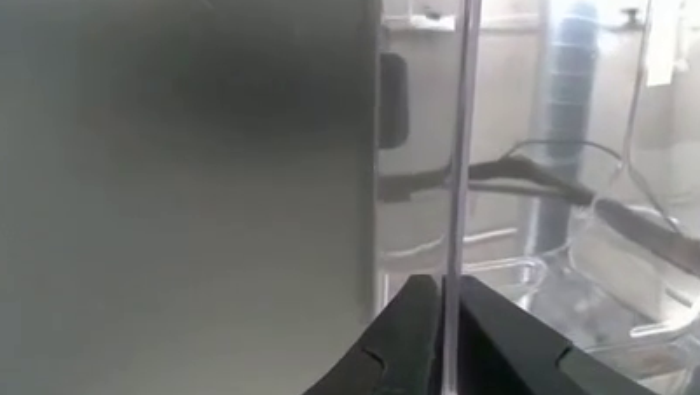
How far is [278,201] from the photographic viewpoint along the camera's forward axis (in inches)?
6.93

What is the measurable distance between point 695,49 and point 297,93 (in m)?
0.134

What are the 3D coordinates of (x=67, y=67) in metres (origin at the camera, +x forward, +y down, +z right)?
(0.152, -0.034, -0.073)

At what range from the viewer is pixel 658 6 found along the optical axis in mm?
174

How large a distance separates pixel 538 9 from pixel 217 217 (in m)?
0.115

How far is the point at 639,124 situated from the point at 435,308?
13.9 centimetres

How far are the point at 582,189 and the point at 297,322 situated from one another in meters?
0.108

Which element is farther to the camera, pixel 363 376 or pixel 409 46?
pixel 409 46

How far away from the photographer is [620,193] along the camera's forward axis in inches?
7.64

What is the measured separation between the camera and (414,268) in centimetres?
19.1

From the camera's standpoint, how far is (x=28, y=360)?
181mm

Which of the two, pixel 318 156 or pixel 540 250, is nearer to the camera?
pixel 318 156

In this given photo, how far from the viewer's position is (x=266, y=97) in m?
0.163

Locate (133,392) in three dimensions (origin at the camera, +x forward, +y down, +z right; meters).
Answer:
(0.191, 0.065, -0.071)

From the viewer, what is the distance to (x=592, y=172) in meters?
0.189

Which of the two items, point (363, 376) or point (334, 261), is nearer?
point (363, 376)

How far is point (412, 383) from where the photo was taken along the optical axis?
6.4cm
